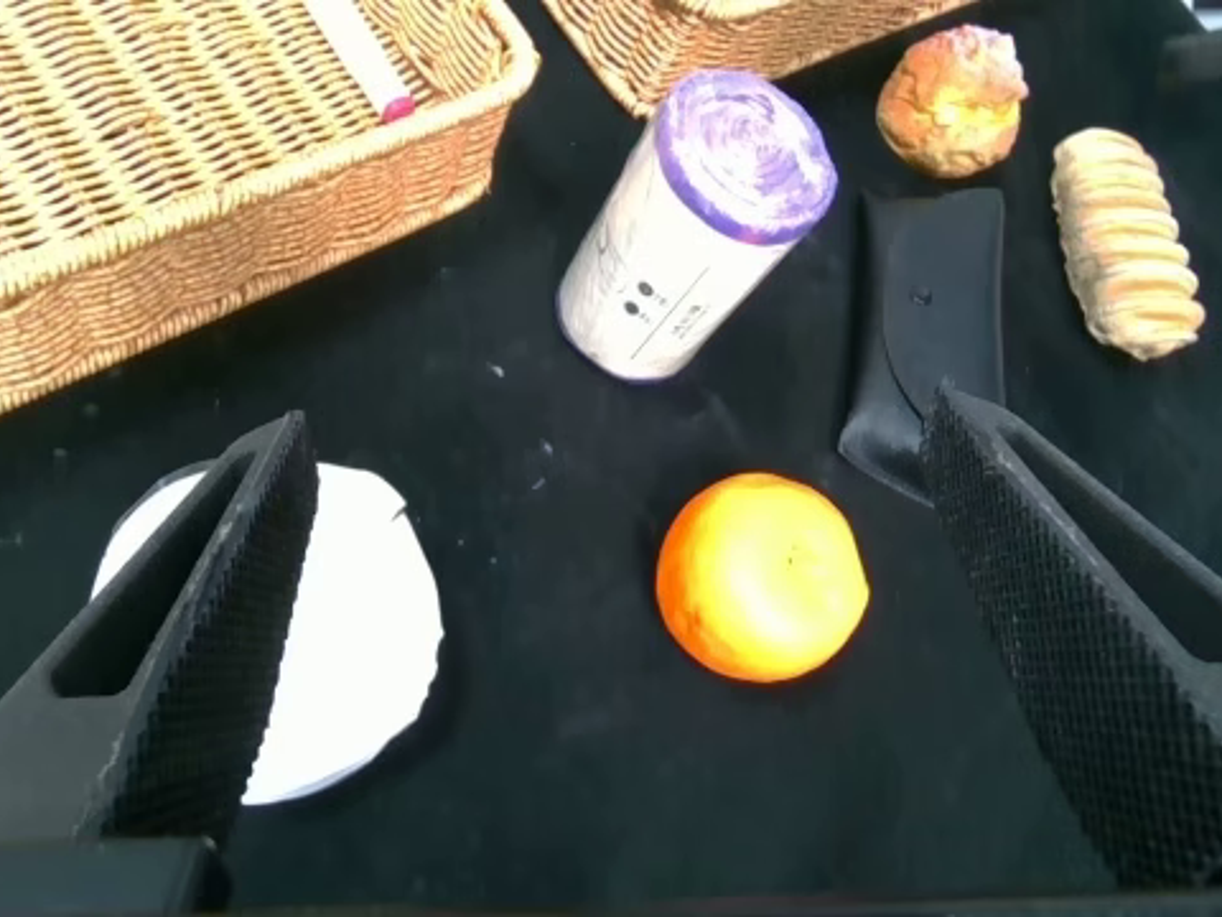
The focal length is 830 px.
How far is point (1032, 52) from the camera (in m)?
0.546
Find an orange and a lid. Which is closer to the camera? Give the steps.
Orange: at (762, 574), depth ≈ 27.9 cm
Lid: at (352, 635), depth ≈ 24.8 cm
Compare the depths: 24.8 < 27.9
Closer: lid
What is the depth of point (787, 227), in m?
0.257
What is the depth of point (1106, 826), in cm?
8.5
